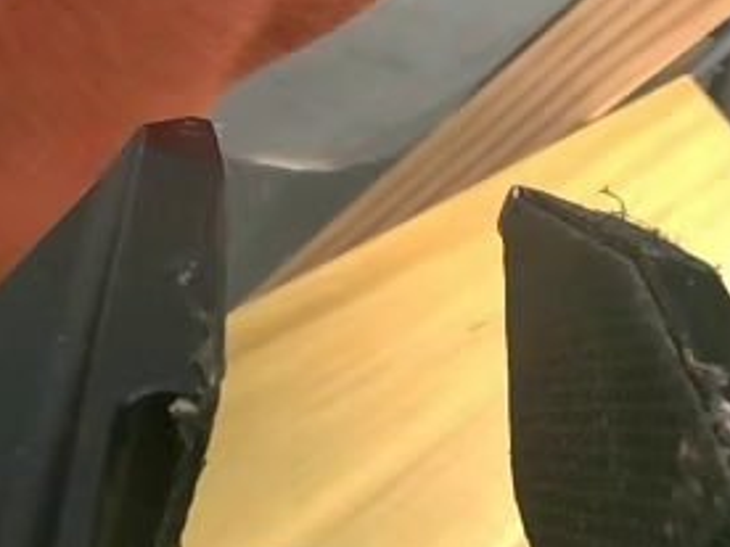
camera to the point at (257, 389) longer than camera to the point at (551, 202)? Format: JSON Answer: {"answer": true}
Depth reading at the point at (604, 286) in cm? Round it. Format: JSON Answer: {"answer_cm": 8}
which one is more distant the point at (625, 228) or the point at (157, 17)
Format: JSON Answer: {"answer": "point at (157, 17)"}
